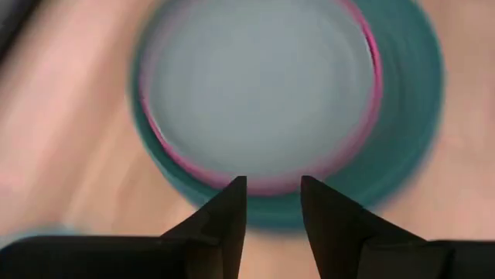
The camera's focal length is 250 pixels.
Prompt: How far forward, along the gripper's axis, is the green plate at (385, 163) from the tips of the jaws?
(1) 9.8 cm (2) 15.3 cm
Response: 1

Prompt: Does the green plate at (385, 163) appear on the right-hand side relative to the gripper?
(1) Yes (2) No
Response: 1

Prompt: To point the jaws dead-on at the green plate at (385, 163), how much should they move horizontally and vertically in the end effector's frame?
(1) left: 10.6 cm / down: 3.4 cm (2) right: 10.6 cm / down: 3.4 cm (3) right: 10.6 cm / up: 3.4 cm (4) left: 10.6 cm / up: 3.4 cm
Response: 2

